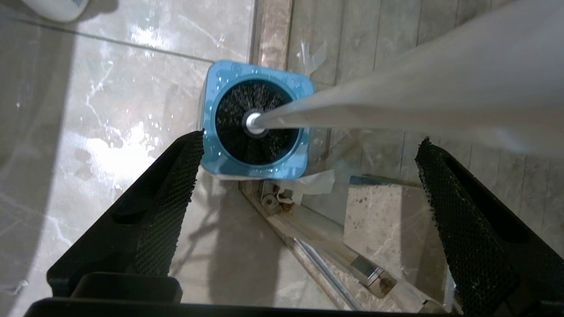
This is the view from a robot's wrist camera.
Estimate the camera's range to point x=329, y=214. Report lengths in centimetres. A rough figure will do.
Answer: Maybe 26 cm.
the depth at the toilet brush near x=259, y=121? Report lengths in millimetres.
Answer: Approximately 255 mm.
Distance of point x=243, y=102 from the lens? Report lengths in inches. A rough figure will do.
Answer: Estimated at 11 in.
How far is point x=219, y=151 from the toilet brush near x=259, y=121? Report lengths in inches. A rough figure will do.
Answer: I'd say 2 in.
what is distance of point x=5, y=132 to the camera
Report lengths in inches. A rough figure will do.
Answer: I'd say 13 in.
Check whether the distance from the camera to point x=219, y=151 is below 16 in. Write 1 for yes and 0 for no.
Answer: 1
